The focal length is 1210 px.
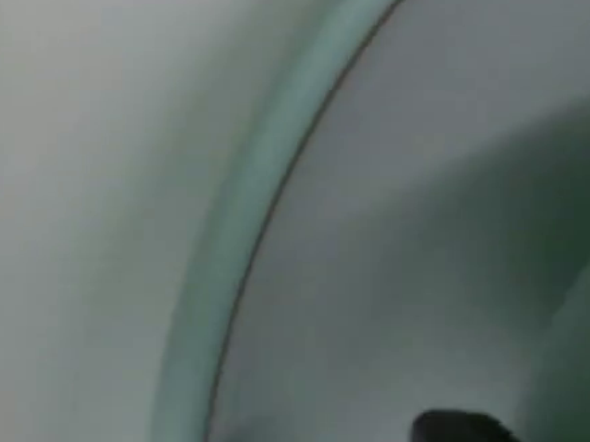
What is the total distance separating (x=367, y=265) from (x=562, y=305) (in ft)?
0.073

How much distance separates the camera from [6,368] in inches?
5.15

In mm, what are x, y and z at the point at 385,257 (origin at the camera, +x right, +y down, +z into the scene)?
(10, 4, 138)

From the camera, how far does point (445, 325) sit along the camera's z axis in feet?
0.474

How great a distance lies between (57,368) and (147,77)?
0.112ft

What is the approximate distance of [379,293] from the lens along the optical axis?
0.453ft

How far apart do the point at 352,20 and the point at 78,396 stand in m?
0.052

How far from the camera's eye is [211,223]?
0.133 meters

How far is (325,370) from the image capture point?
136mm

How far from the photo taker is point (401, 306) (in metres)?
0.140

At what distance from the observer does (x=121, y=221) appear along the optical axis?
5.33 inches

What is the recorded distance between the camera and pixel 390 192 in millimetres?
137

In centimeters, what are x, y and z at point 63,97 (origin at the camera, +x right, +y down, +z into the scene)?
(-2.5, -1.4, 13.0)

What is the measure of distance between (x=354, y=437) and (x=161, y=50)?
0.049 m

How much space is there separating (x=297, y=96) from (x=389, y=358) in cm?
3.2

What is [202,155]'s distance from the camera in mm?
139

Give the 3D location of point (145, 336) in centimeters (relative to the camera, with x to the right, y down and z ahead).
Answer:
(-1.7, 1.3, 13.9)

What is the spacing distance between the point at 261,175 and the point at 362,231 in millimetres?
14
